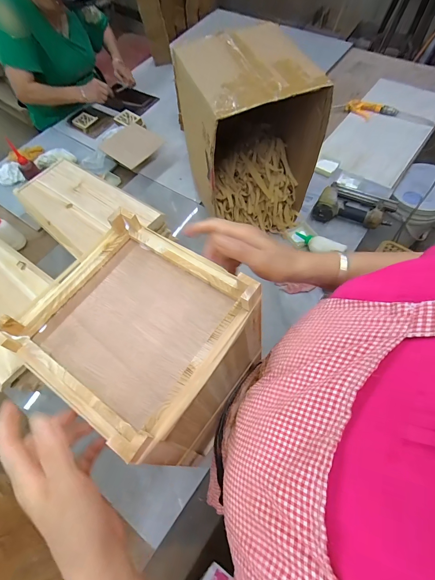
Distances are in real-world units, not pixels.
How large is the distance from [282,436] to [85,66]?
4.900ft

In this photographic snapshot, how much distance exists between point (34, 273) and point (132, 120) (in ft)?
2.436

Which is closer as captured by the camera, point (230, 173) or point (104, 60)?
point (230, 173)

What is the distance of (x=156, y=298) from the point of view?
0.334 meters

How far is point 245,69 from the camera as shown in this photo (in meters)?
0.613

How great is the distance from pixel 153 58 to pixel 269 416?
1638mm

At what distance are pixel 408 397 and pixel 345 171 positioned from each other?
3.300 feet

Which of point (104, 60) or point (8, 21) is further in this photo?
point (104, 60)

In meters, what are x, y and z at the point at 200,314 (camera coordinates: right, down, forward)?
(-0.020, 0.031, 0.322)

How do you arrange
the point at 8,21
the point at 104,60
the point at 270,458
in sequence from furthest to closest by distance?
the point at 104,60
the point at 8,21
the point at 270,458

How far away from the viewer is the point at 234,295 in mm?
319

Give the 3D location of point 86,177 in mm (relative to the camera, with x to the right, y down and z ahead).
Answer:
(-390, -327, 856)

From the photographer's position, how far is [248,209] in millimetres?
857

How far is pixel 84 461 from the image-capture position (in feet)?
0.919

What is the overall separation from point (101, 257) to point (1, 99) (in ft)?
8.332

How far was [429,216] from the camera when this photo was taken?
1.294 metres

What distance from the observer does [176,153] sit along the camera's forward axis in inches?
42.46

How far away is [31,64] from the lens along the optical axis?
107.8cm

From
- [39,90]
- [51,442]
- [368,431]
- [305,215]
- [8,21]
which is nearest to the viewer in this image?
[368,431]

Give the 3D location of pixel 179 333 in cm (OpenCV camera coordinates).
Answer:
(-4.4, 5.1, 31.1)

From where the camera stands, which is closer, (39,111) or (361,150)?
(361,150)

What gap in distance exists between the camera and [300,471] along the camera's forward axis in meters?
0.169

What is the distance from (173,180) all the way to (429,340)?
0.993 m
